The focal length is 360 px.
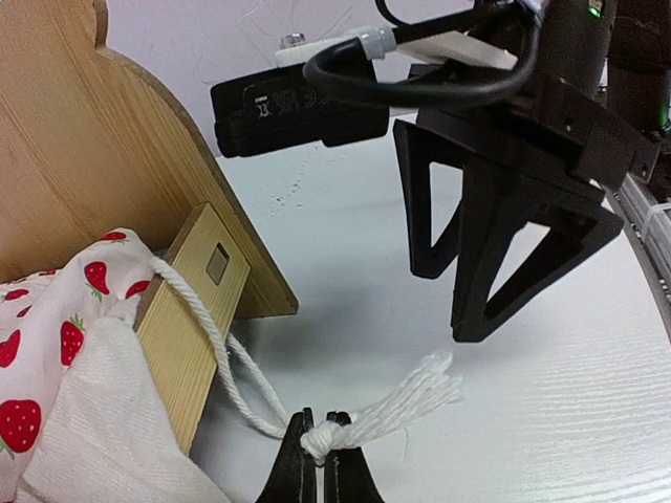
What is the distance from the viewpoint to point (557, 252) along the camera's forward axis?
0.377 feet

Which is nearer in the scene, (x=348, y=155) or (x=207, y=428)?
(x=207, y=428)

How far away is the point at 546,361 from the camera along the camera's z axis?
0.154 m

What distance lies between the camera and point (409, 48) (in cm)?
9.2

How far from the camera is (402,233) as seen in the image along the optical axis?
266 millimetres

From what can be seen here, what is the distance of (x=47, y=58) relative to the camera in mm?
127

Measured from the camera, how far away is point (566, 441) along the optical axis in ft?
0.394

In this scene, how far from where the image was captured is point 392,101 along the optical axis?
2.50 inches

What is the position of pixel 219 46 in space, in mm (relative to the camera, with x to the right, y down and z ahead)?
(-156, -294, 456)

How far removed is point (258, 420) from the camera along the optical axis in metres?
0.182

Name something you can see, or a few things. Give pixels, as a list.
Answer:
- white cord (199, 314)

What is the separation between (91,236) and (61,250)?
4.7cm

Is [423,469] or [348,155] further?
[348,155]

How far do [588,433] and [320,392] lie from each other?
144mm

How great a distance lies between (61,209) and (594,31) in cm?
29.9

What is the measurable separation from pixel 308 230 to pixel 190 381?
187 mm

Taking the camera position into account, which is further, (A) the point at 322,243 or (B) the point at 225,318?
(A) the point at 322,243

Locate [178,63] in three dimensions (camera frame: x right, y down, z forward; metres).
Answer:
(-0.233, -0.289, 0.484)
